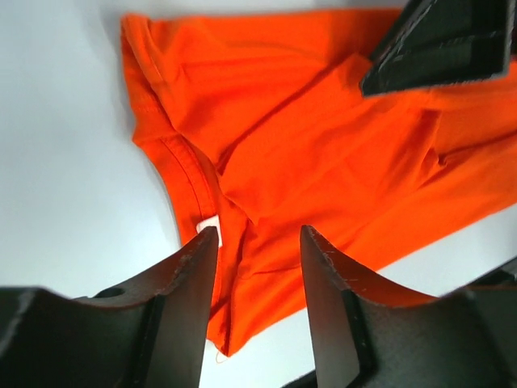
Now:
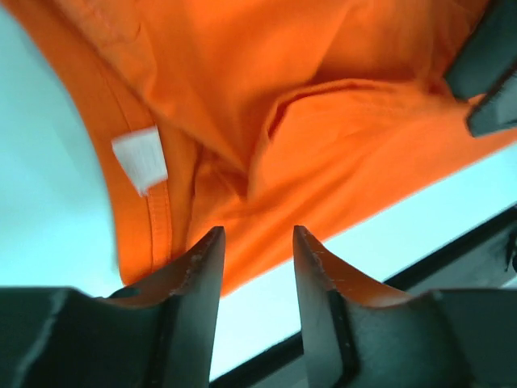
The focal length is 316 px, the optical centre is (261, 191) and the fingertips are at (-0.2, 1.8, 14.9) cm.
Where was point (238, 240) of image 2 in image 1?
[268, 289]
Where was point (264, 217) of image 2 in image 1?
[289, 272]
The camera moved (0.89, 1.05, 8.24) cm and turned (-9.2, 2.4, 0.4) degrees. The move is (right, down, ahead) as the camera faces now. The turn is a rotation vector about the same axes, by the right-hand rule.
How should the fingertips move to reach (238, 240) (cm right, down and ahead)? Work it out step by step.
Match in image 1: (268, 289)
Lens distortion: small
Corrected for the turn = (268, 289) rotated by (9.2, -2.4, -0.4) degrees = (255, 236)
Shift in x = 255 - 238 = 17 px
Pixels from centre = 255 - 261 = -6 px
Depth = (focal length * move right - pixels from centre * move ahead) / shift = (316 * 0.89 - (-6) * 8.24) / 17 = (281.24 - (-49.44)) / 17 = 330.68 / 17 = 19.5 cm
Right of the camera = (x - centre x) * depth / focal length = (238 - 261) * 19.5 / 316 = -1.4 cm
Down from the camera = (y - centre y) * depth / focal length = (240 - 191) * 19.5 / 316 = 3.0 cm
From the fingertips = (right, down, depth) - fingertips = (-1.4, 3.0, 19.5) - (-0.2, 1.8, 14.9) = (-1.2, 1.2, 4.6) cm
Between the fingers? no
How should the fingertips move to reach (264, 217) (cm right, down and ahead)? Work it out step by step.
Match in image 1: (289, 272)
Lens distortion: small, but there's too little parallax to triangulate reliably
Depth by eye: about 19.6 cm
Right of the camera = (x - centre x) * depth / focal length = (264 - 261) * 19.6 / 316 = 0.2 cm
Down from the camera = (y - centre y) * depth / focal length = (217 - 191) * 19.6 / 316 = 1.6 cm
From the fingertips = (right, down, depth) - fingertips = (0.2, 1.6, 19.6) - (-0.2, 1.8, 14.9) = (0.4, -0.2, 4.7) cm
Between the fingers? no
